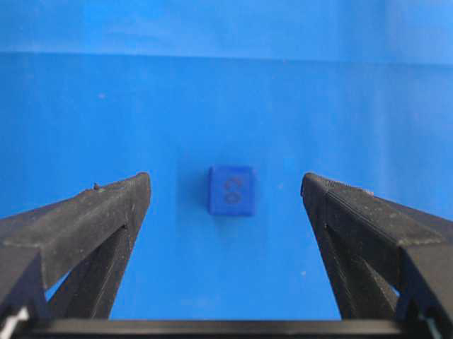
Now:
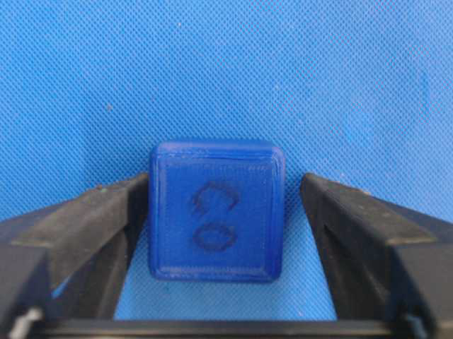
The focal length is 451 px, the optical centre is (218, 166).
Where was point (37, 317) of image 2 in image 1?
on the gripper
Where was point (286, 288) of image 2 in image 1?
[257, 244]
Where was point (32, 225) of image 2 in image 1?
on the gripper
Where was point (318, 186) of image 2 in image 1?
on the gripper
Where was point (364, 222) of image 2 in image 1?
on the gripper
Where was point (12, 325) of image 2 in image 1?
on the gripper
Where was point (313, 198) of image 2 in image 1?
on the gripper
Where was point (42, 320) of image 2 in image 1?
on the gripper
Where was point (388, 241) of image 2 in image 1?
on the gripper
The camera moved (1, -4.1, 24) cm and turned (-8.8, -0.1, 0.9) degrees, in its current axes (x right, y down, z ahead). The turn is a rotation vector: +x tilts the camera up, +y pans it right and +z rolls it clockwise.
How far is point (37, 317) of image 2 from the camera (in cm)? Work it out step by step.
In image 1: it moves with the camera, so can't triangulate
Depth by eye ~ 8.8 cm
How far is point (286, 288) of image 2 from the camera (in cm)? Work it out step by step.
In image 1: (257, 244)
Lens distortion: small
Without the rotation = (257, 244) rotated by (8.8, 0.1, -0.9) degrees = (258, 173)
Parallax in y = 173 - 288 = -115 px
Pixels from centre = 173 - 166 = 7 px
Depth = (focal length * move down - pixels from centre * move ahead) / parallax = (451 * (-4.1) - 7 * 24) / (-115) = (-1849.1 - 168) / (-115) = -2017.1 / (-115) = 17.5 cm
